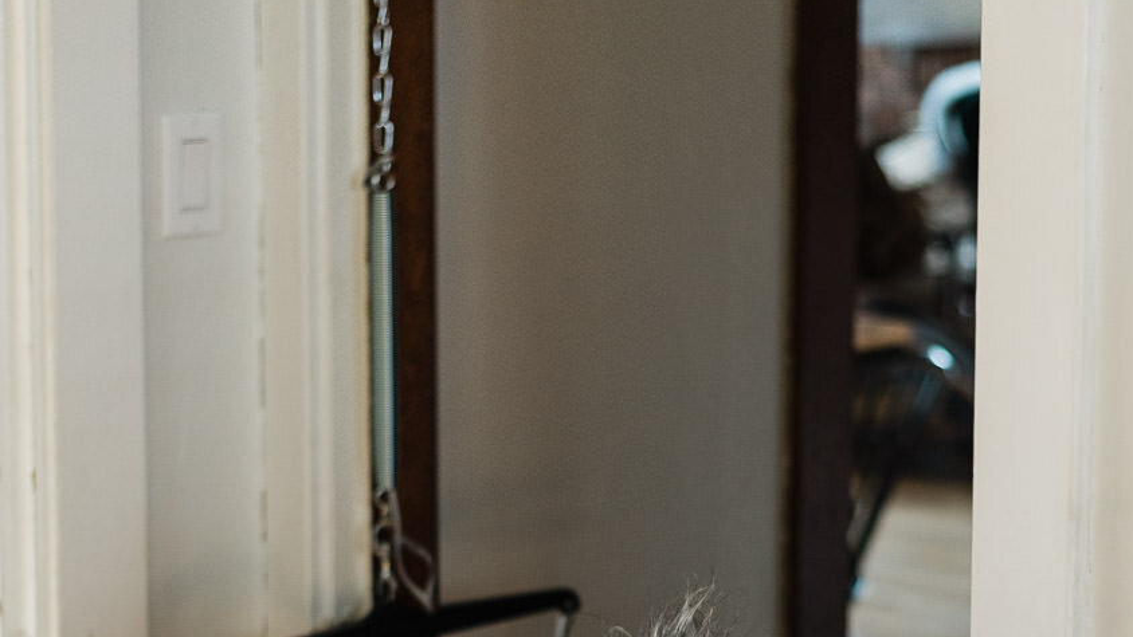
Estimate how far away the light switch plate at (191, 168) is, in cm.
408.2
